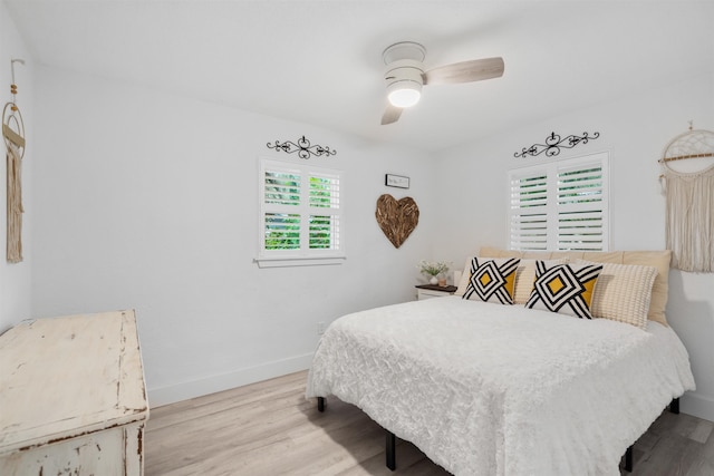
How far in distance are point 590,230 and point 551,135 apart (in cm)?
96

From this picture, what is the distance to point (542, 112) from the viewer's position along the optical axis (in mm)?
3070

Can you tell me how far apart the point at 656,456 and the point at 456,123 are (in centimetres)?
287

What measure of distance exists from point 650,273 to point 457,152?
236cm

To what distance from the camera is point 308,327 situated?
3.36 meters

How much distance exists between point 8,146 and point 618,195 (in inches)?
161

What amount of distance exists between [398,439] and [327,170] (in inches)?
97.2

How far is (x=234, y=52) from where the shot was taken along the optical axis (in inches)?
82.6

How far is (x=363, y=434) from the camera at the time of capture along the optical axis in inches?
85.9

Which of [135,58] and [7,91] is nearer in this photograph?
[7,91]

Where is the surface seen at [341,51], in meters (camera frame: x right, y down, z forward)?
(-0.09, -1.13, 2.05)

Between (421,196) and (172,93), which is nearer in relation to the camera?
(172,93)

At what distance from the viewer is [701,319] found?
2.40 meters

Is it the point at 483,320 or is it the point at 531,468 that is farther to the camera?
the point at 483,320

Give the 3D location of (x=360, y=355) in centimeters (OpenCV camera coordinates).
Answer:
(2, 70, 203)

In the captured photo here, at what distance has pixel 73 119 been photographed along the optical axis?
231 cm

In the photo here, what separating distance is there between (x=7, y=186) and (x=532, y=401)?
2.63m

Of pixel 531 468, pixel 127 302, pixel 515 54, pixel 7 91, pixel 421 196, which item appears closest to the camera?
pixel 531 468

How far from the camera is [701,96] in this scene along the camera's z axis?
2406mm

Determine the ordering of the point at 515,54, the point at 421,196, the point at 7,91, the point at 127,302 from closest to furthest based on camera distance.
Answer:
the point at 7,91, the point at 515,54, the point at 127,302, the point at 421,196

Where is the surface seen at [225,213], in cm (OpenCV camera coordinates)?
(-112, -21, 290)

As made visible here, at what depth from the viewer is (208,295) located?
281cm

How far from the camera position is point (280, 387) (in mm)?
2906
